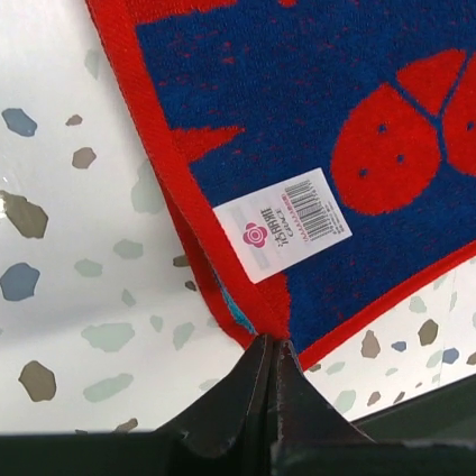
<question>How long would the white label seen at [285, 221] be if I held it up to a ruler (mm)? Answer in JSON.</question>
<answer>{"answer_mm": 47}</answer>
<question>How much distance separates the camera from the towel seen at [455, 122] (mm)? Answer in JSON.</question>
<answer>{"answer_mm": 198}</answer>
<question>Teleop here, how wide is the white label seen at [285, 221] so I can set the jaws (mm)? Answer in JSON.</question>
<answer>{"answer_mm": 33}</answer>
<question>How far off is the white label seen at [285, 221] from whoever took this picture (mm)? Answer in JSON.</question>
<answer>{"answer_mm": 177}</answer>
